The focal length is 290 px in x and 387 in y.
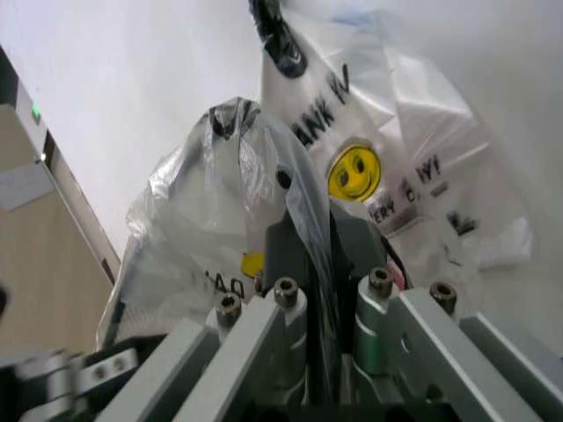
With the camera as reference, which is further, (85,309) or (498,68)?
(85,309)

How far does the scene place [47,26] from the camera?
738 mm

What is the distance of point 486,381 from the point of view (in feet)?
0.19

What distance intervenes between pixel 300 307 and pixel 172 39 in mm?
573

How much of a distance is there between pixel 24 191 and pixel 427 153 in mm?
2223

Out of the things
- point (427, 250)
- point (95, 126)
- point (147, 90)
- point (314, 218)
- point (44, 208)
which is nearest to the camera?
point (314, 218)

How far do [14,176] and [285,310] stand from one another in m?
2.30

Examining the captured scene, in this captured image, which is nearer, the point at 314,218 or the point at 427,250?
the point at 314,218

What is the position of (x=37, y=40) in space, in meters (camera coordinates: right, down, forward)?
(-0.665, -0.358, 0.780)

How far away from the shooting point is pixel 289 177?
120 mm

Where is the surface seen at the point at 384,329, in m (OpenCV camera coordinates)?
(0.033, 0.027, 0.088)

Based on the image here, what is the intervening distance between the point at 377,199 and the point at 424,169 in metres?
0.07

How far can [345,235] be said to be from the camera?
11.1cm

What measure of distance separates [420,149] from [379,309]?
0.29 meters

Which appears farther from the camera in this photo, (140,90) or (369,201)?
(140,90)

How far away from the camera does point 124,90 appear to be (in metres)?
0.66

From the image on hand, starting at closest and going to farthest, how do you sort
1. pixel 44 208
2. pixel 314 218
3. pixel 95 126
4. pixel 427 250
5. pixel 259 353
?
1. pixel 259 353
2. pixel 314 218
3. pixel 427 250
4. pixel 95 126
5. pixel 44 208

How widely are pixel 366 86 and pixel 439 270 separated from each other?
21.9 centimetres

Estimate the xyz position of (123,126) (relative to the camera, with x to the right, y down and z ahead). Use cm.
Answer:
(-38.1, -16.0, 69.7)

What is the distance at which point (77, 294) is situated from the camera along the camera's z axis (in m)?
1.78

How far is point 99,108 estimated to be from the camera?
2.376 feet

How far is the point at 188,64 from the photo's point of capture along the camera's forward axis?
54.3cm

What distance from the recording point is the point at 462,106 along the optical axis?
309 millimetres
